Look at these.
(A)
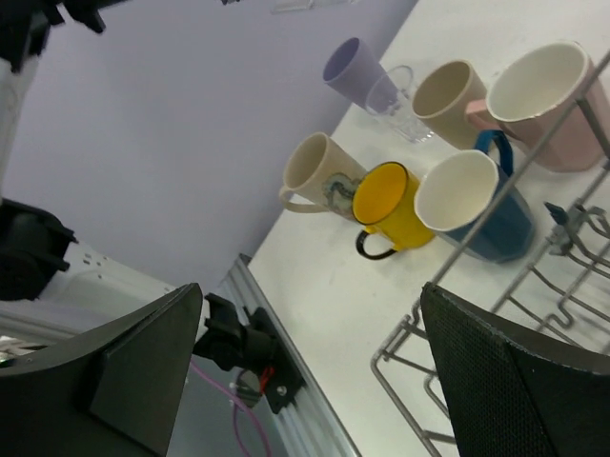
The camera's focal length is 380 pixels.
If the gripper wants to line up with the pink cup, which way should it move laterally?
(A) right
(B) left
A
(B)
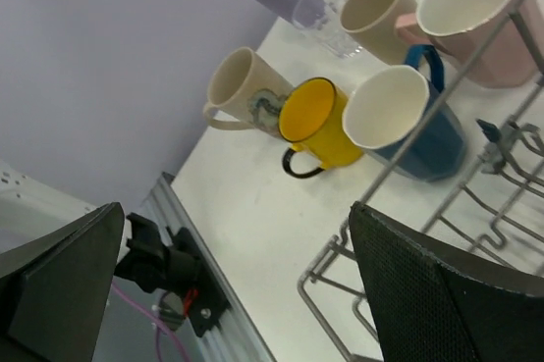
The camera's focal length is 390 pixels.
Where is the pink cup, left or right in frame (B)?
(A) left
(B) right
B
